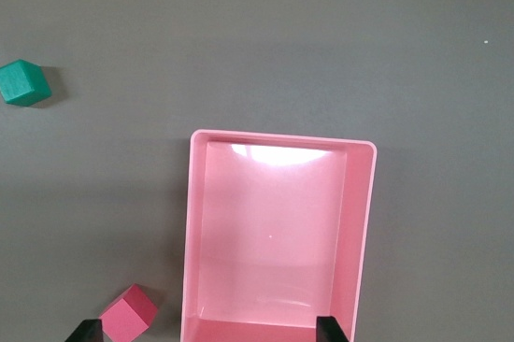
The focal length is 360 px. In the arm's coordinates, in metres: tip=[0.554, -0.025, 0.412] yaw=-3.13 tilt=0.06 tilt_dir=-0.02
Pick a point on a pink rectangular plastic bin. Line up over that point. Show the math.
Pink rectangular plastic bin: pixel (278, 202)
Spot straight below the gripper: (239, 200)
Error right in the picture: about 0.062 m
Error up in the picture: about -0.004 m
Picture right, in the arm's axes = (cos(yaw), sin(yaw)) = (cos(-3.13), sin(-3.13)) = (-1.000, -0.012)
Picture up, in the arm's axes = (-sin(yaw), cos(yaw)) = (0.012, -1.000)
Move = error right * picture right + error up * picture up = 0.062 * (-1.000, -0.012) + (-0.004) * (0.012, -1.000) = (-0.062, 0.003) m
Target = tip + move = (0.554, -0.025) + (-0.062, 0.003) = (0.492, -0.022) m
Distance to move = sqrt((-0.062)^2 + 0.003^2) = 0.062 m
Lined up before moving (within 0.02 m)? 0.062 >= 0.02, so no
